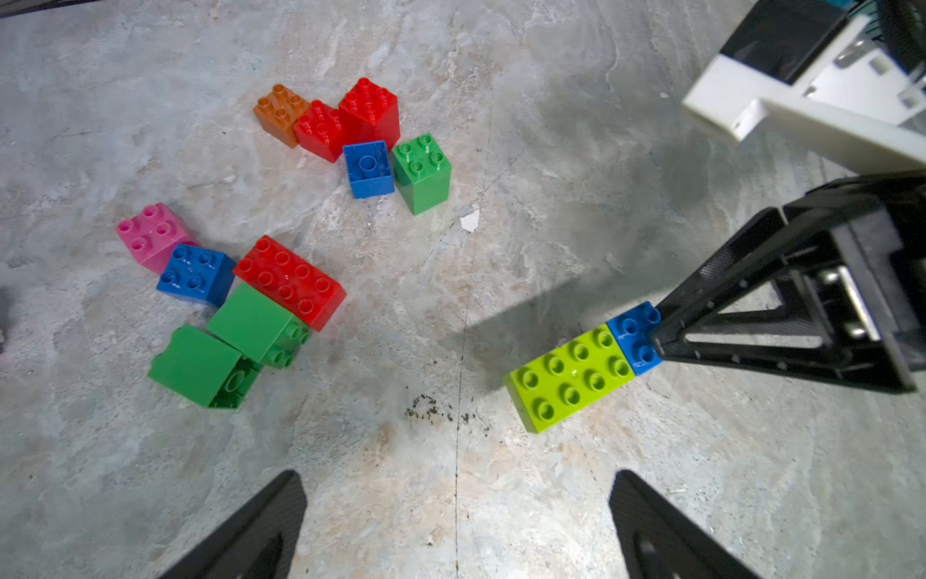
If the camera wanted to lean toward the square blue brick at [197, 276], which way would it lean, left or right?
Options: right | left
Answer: left
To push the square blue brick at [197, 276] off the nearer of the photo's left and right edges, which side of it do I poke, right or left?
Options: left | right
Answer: right
